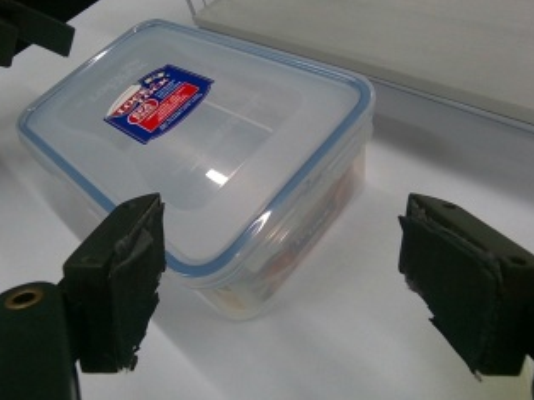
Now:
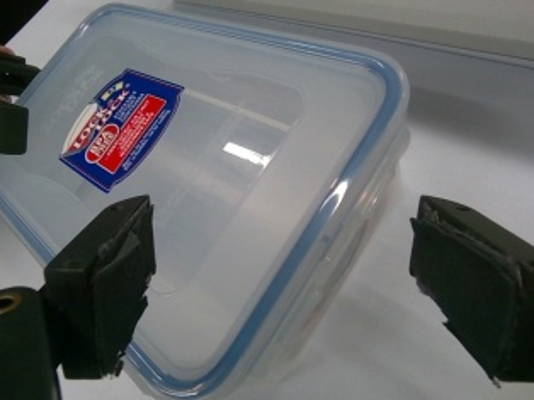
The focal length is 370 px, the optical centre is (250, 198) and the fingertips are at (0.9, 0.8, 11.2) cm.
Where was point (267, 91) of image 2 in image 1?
[275, 88]
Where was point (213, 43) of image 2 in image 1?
[238, 52]
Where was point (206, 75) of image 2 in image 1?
[231, 75]
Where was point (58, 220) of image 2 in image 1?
[98, 164]
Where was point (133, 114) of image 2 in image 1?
[171, 94]
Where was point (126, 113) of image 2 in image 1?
[165, 93]
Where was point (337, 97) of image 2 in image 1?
[324, 98]
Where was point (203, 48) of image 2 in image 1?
[230, 55]
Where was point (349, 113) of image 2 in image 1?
[332, 109]
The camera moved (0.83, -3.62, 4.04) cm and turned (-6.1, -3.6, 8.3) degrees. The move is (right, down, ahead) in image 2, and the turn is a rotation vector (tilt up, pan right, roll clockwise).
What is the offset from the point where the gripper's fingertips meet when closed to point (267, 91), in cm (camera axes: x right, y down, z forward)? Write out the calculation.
In image 1: (275, 88)
Lens distortion: small
Without the rotation = (275, 88) rotated by (6.1, 3.6, -8.3) degrees = (280, 39)
Disparity in y = 39 - 91 = -52 px
Pixels from centre = 39 - 198 = -159 px
Depth = (focal length * move down - pixels from centre * move ahead) / disparity = (370 * (-3.62) - (-159) * 4.04) / (-52) = (-1339.4 - (-642.36)) / (-52) = -697.04 / (-52) = 13.4 cm
Right of the camera = (x - centre x) * depth / focal length = (267 - 250) * 13.4 / 370 = 0.6 cm
Down from the camera = (y - centre y) * depth / focal length = (91 - 198) * 13.4 / 370 = -3.9 cm
From the fingertips = (right, down, depth) - fingertips = (0.6, -3.9, 13.4) - (0.9, 0.8, 11.2) = (-0.3, -4.7, 2.2) cm
Would the fingertips close on that exact spot? no
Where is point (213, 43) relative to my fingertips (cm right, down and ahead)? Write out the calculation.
In image 1: (238, 52)
Lens distortion: small
Without the rotation = (238, 52) rotated by (6.1, 3.6, -8.3) degrees = (236, 7)
Disparity in y = 7 - 43 = -36 px
Pixels from centre = 7 - 198 = -191 px
Depth = (focal length * move down - pixels from centre * move ahead) / disparity = (370 * (-3.62) - (-191) * 4.04) / (-36) = (-1339.4 - (-771.64)) / (-36) = -567.76 / (-36) = 15.8 cm
Right of the camera = (x - centre x) * depth / focal length = (213 - 250) * 15.8 / 370 = -1.6 cm
Down from the camera = (y - centre y) * depth / focal length = (43 - 198) * 15.8 / 370 = -6.6 cm
From the fingertips = (right, down, depth) - fingertips = (-1.6, -6.6, 15.8) - (0.9, 0.8, 11.2) = (-2.5, -7.4, 4.6) cm
Would the fingertips close on that exact spot? no
